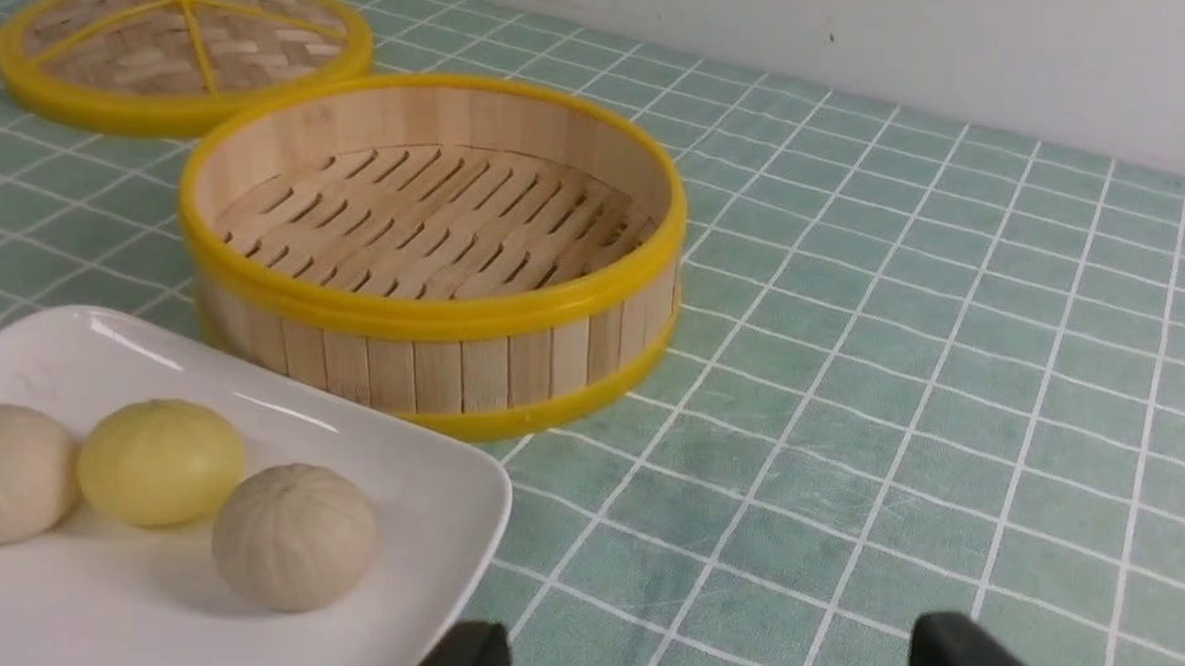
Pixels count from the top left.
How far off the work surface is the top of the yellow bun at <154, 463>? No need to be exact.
5cm
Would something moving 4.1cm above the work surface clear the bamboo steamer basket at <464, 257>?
no
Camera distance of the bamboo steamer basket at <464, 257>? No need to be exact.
54cm
